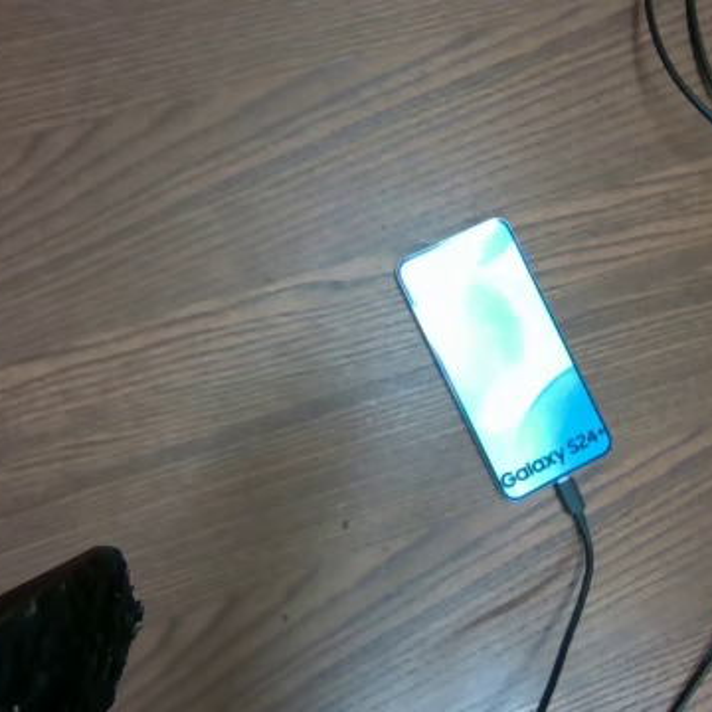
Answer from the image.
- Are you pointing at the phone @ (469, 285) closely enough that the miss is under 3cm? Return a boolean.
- false
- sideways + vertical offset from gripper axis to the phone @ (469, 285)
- 1.4cm right, then 5.9cm down
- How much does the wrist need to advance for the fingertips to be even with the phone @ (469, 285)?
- 29.3cm
